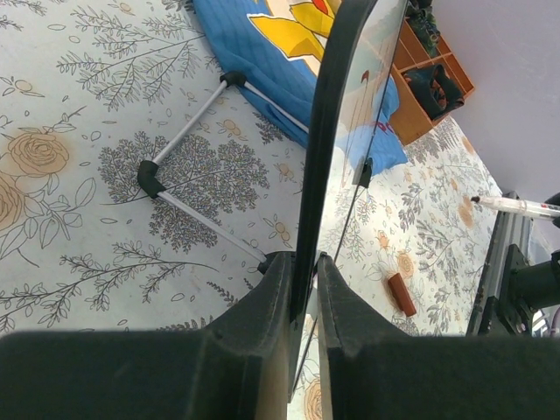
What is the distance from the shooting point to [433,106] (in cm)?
48.8

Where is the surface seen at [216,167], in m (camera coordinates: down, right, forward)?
(-0.032, -0.048, 0.292)

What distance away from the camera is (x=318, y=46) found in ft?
1.507

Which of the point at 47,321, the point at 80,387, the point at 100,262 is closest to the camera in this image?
the point at 80,387

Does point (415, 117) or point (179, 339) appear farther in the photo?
point (415, 117)

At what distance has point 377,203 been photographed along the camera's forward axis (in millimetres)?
411

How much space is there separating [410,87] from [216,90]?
0.293 m

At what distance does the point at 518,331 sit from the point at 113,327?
0.502 meters

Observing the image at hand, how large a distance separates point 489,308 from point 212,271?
15.41 inches

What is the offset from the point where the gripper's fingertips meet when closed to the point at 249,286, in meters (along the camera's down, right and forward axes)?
(0.033, -0.031, 0.115)

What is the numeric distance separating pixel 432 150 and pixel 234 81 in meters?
0.369

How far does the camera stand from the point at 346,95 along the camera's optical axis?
99mm

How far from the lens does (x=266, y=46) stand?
368mm

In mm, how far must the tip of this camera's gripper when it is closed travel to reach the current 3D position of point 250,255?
131

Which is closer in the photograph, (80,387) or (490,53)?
(80,387)

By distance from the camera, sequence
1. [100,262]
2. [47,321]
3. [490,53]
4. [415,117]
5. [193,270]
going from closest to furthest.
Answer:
[47,321] < [100,262] < [193,270] < [415,117] < [490,53]

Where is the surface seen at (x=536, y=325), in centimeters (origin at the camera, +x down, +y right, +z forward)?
(17.3, 38.5, 52.8)

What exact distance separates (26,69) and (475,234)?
56.1 centimetres

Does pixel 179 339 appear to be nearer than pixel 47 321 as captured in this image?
Yes

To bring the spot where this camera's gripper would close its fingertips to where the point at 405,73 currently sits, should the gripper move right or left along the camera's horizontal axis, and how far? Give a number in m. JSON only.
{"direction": "right", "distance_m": 0.168}

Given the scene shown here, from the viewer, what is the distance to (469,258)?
499mm

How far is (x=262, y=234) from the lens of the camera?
11.45 inches

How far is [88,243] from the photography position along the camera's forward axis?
0.213 m

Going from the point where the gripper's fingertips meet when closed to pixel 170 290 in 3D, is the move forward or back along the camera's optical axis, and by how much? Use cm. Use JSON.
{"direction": "forward", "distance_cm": 8.0}

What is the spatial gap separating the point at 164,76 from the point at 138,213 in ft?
0.401

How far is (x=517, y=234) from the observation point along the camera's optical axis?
648mm

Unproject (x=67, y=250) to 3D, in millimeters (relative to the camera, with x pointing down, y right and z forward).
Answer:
(21, -110, 205)
